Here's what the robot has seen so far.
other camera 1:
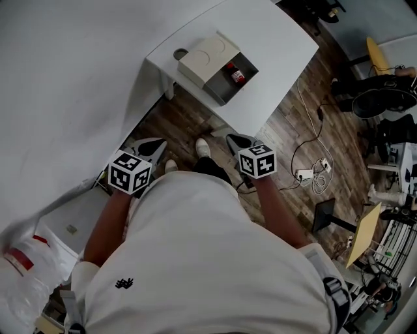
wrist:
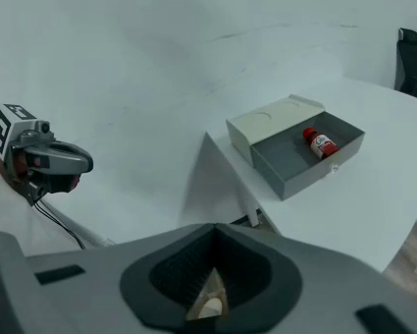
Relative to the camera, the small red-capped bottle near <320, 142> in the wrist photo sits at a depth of 26.5 centimeters.
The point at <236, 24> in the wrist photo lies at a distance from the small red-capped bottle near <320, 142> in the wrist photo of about 46.3 centimeters.
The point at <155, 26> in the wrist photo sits 31.9 centimeters from the camera.
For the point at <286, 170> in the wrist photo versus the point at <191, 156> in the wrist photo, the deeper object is the point at <191, 156> in the wrist photo.
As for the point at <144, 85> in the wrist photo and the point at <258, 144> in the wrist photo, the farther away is the point at <144, 85> in the wrist photo.
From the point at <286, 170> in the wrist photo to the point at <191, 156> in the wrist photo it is 39.7 centimeters.
